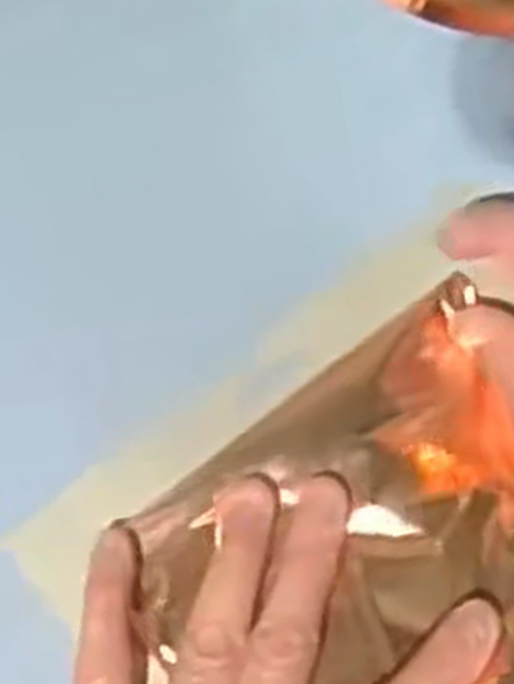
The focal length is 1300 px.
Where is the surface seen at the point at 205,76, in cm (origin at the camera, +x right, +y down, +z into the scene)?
(-1.9, -9.7, 47.2)

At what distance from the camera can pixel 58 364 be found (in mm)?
428

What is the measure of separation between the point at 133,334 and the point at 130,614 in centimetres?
10.1

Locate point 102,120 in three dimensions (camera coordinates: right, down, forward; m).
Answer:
(-0.056, -0.080, 0.465)

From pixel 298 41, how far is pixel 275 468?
0.555 ft

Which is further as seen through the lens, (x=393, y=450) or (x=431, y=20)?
(x=431, y=20)

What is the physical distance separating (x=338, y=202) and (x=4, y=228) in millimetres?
116

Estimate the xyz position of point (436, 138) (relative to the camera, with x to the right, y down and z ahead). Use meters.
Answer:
(0.064, -0.072, 0.459)

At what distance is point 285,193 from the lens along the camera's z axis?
460mm

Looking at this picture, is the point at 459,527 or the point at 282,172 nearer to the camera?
the point at 459,527

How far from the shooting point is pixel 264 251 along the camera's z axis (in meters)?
0.45

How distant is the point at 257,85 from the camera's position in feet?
1.54

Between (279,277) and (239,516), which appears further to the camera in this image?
(279,277)

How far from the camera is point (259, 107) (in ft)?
1.54

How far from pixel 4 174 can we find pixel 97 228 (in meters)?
0.04

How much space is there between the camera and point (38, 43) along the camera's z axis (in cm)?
47.3

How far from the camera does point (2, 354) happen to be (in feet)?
1.40

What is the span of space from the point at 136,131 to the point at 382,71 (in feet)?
0.30

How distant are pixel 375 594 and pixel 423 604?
14 mm

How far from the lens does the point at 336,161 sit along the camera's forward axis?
1.516 ft

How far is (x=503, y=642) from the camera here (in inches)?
14.34
